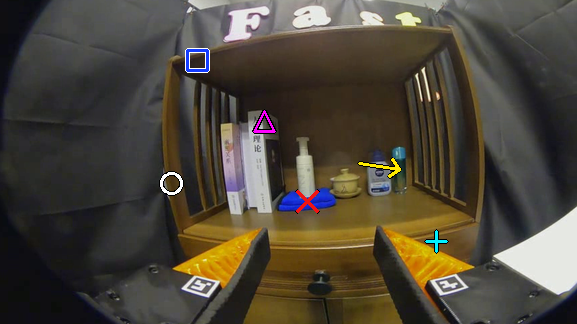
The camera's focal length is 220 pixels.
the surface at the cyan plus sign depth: 27 centimetres
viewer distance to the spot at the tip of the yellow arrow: 52 centimetres
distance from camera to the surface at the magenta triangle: 50 centimetres
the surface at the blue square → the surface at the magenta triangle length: 22 centimetres
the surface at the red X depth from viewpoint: 50 centimetres
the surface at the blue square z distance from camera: 37 centimetres
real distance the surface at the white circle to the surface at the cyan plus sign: 47 centimetres
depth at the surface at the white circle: 37 centimetres
